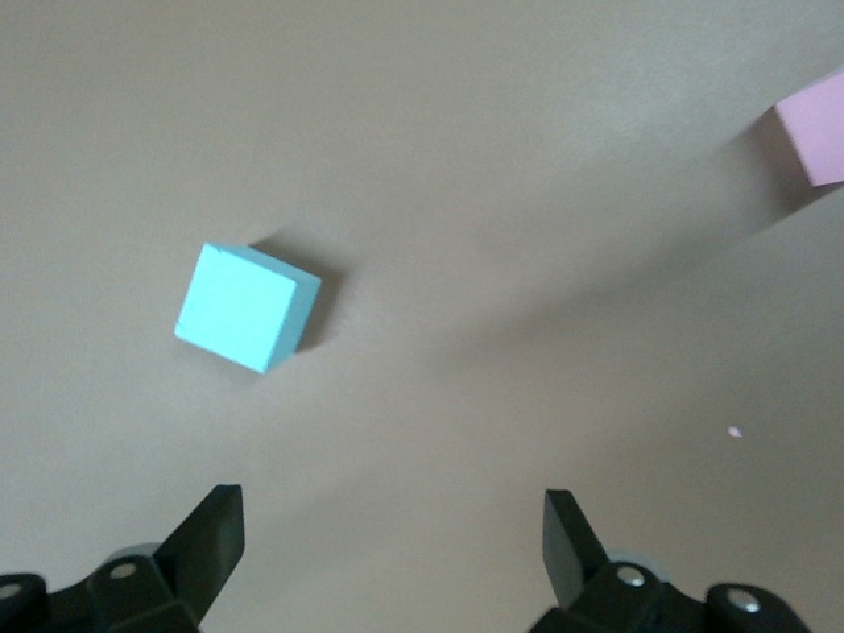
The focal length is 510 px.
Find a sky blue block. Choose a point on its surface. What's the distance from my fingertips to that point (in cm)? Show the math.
Where the fingertips would meet: at (394, 515), depth: about 16.4 cm
Sky blue block: at (247, 306), depth: about 28.2 cm
Forward = object depth - fingertip depth = 28.2 - 16.4 = 11.8 cm
Right of the fingertips: about -8.9 cm
Down from the fingertips: about -7.1 cm
Distance = sqrt(forward^2 + right^2 + down^2) = sqrt(11.8^2 + (-8.9)^2 + (-7.1)^2) = 16.4 cm
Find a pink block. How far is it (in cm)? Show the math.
Position in the image: (810, 112)
Opposite edges: (809, 86), (809, 181)
Size in pixels = 181 - 86 = 95 px
Real size: about 5.8 cm
Depth = focal length * real size / size in pixels = 510 * 5.8 / 95 = 31.1 cm
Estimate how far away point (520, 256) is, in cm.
34.4
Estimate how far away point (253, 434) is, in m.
0.36
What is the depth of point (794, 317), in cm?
33.9
